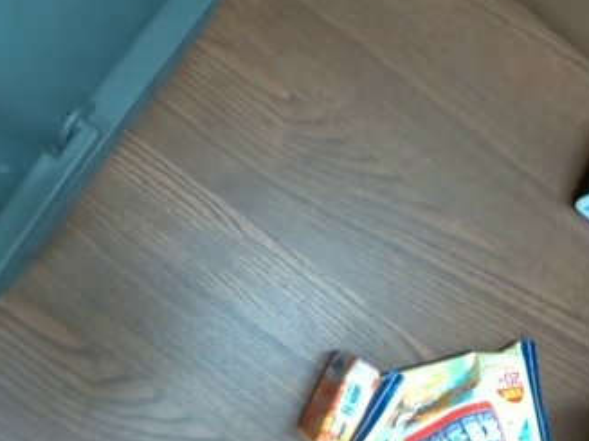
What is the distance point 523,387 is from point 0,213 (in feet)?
1.527

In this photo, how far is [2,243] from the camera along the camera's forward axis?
0.214 meters

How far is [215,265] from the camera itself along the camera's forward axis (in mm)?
513

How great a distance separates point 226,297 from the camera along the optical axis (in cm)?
51.2

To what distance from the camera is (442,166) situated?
0.581m

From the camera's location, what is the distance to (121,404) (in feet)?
1.575

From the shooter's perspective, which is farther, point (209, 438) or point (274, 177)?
point (274, 177)

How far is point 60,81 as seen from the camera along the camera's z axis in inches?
18.71

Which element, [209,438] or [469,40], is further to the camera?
[469,40]

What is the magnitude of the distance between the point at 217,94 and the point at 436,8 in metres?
0.257

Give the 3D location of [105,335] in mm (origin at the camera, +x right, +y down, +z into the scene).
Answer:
(-155, 94, 483)

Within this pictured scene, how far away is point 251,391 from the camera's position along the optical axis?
1.664ft

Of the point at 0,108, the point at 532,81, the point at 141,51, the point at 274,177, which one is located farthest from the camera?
the point at 532,81

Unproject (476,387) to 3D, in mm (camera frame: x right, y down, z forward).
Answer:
(158, 145, 521)

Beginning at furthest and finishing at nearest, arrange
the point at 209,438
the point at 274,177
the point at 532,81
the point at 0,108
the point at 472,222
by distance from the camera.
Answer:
the point at 532,81 → the point at 472,222 → the point at 274,177 → the point at 209,438 → the point at 0,108

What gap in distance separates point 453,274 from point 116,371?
1.041ft

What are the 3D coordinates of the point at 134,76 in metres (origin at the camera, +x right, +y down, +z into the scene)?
(-0.067, -0.060, 0.240)

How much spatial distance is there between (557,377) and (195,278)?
36.4cm

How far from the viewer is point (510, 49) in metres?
0.621

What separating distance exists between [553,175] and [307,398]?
34.3 cm

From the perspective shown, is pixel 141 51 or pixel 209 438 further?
pixel 209 438

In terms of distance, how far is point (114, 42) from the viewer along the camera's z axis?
49.0 centimetres
